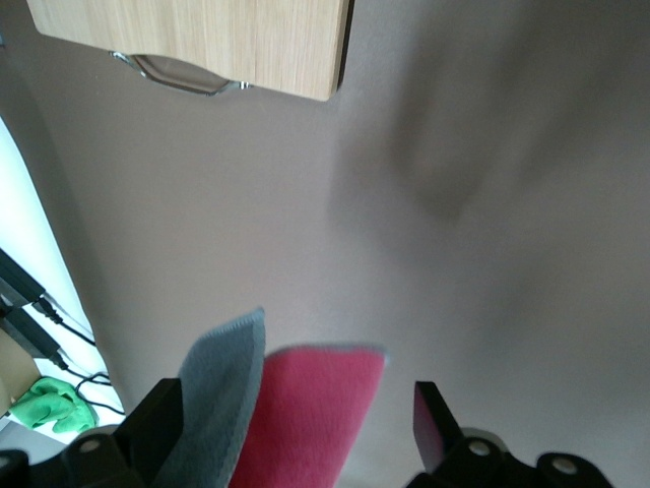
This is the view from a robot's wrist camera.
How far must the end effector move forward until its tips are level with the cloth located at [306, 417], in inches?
0.3 in
